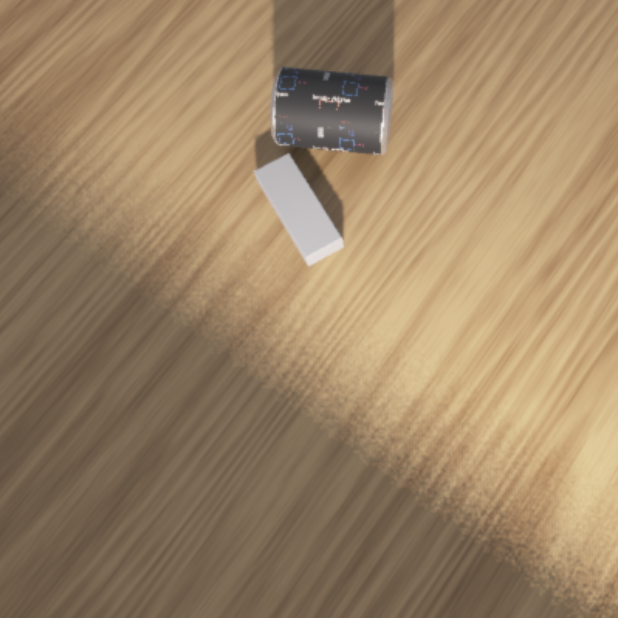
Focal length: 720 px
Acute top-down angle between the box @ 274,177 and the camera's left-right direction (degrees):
61
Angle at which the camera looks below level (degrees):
72
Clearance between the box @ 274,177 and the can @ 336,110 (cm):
0.7
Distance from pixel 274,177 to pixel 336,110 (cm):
8.8
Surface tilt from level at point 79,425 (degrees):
0
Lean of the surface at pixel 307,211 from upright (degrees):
90
